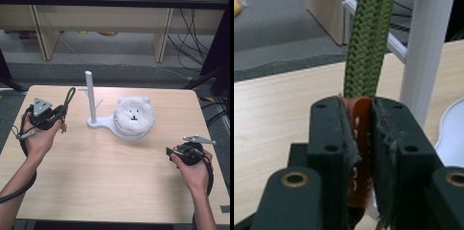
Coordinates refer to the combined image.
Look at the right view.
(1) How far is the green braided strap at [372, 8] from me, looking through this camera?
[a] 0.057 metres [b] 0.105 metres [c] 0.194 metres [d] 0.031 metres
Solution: [b]
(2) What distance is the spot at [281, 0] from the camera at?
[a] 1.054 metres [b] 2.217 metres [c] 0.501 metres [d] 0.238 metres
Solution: [b]
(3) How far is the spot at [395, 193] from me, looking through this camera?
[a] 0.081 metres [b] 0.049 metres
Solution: [a]
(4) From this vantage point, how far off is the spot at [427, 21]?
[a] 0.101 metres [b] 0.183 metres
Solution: [b]
